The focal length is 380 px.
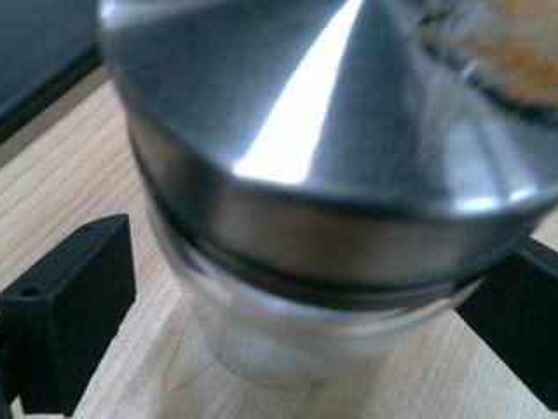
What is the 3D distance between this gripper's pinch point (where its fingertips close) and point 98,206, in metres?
0.083

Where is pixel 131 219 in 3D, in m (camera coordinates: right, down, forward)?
(-0.060, 0.004, 0.149)

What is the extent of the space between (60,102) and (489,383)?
8.45 inches

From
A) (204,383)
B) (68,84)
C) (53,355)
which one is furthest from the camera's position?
(68,84)

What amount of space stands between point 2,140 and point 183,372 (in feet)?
0.425

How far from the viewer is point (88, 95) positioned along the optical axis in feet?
0.584

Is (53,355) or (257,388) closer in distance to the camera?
(53,355)

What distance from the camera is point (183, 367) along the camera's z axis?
125 mm

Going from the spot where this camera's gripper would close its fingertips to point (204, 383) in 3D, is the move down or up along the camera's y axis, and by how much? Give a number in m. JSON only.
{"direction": "down", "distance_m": 0.050}

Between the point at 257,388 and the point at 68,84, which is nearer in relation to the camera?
the point at 257,388

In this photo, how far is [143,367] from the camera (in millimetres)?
123

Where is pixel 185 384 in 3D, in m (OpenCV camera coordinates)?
(-0.031, 0.058, 0.122)

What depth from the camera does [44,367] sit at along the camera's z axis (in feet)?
0.202

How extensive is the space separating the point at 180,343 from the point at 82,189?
0.077 meters

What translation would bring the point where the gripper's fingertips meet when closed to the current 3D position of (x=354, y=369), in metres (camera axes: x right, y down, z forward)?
(0.026, 0.048, 0.020)

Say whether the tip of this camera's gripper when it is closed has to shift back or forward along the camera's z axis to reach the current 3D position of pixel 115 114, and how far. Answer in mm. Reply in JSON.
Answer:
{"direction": "forward", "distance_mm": 61}

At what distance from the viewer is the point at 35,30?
0.612 ft

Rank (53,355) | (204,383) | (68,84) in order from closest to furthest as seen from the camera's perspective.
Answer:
(53,355), (204,383), (68,84)

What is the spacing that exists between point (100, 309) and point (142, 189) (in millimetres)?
89

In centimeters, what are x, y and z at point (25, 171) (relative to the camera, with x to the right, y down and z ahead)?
(-10.9, -1.6, 15.4)

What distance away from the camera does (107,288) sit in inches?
3.06

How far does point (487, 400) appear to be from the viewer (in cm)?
13.6

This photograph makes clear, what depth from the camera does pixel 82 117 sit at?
0.171 meters

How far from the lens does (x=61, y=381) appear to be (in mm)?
63

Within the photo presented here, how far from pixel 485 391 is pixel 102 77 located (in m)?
0.212

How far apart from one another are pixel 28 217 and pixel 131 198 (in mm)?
41

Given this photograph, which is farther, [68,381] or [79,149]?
[79,149]
